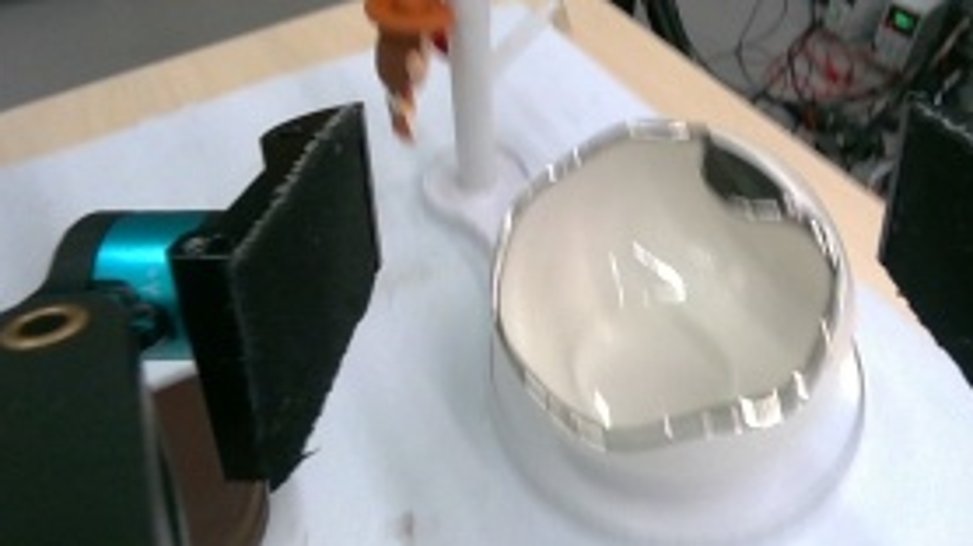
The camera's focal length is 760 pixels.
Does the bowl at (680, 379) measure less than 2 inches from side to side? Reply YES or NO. NO
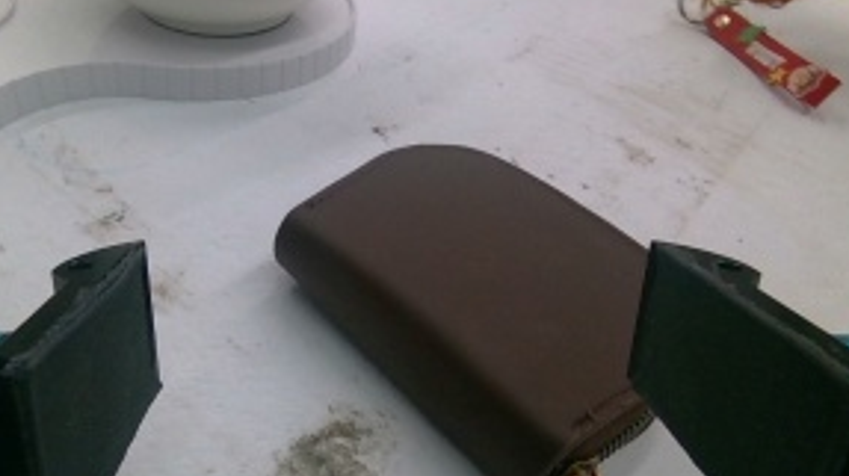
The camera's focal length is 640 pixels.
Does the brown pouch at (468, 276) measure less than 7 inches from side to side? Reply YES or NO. YES
